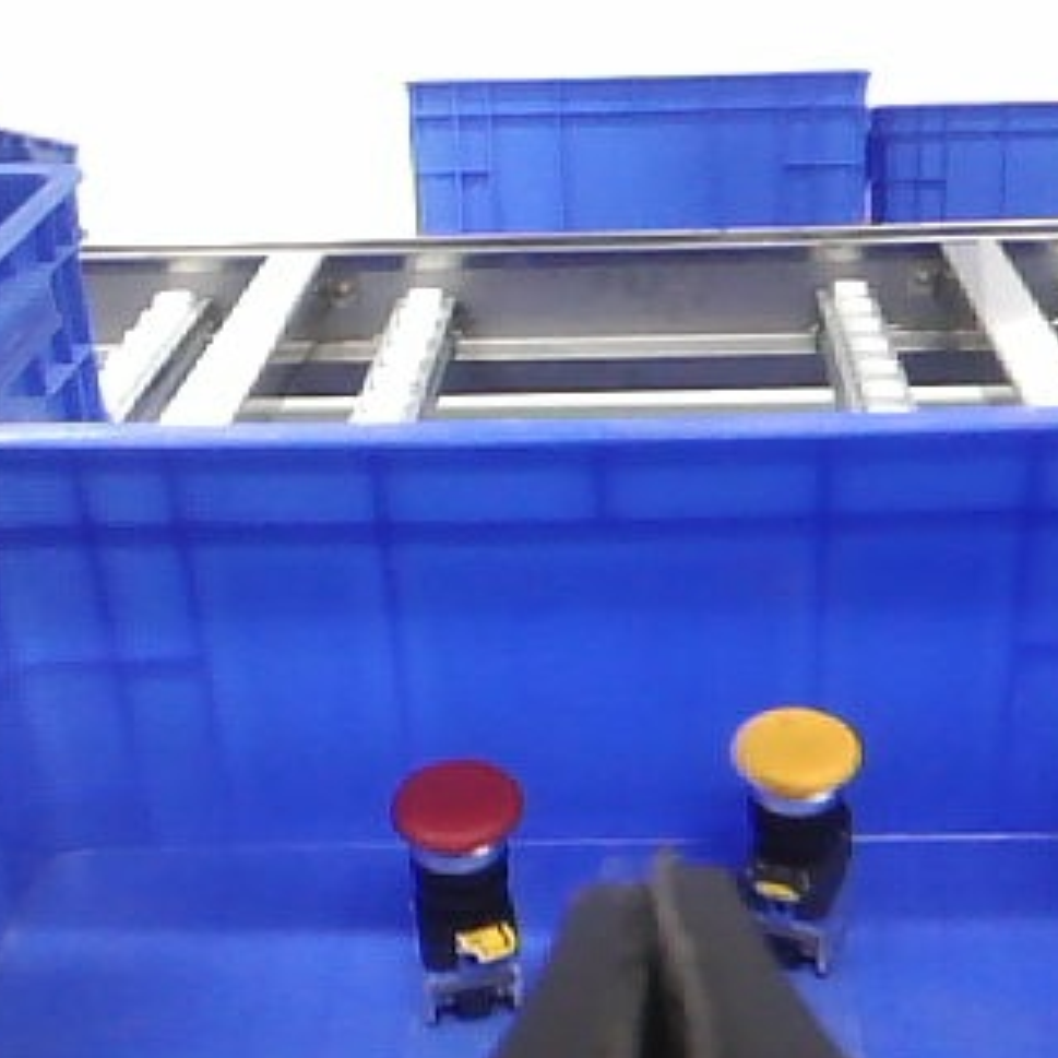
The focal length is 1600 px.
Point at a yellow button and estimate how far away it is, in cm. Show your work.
Position in the image: (797, 751)
Edge pixels: (735, 753), (859, 753)
Apparent size = 859 - 735 = 124 px
True size ≈ 3.7 cm
Depth = focal length · true size / apparent size = 1600 · 3.7 / 124 = 47.7 cm
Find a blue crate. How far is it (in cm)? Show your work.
Position in the image: (601, 152)
Edge pixels: (415, 159), (864, 148)
Apparent size = √((864 - 415)² + (159 - 148)²) = 449 px
True size ≈ 40.4 cm
Depth = focal length · true size / apparent size = 1600 · 40.4 / 449 = 144.0 cm
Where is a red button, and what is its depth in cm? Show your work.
Position in the image: (460, 807)
Edge pixels: (394, 807), (522, 807)
Apparent size = 522 - 394 = 128 px
True size ≈ 3.7 cm
Depth = focal length · true size / apparent size = 1600 · 3.7 / 128 = 46.2 cm
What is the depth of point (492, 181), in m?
1.457
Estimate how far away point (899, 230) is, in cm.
113.7
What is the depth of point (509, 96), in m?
1.436
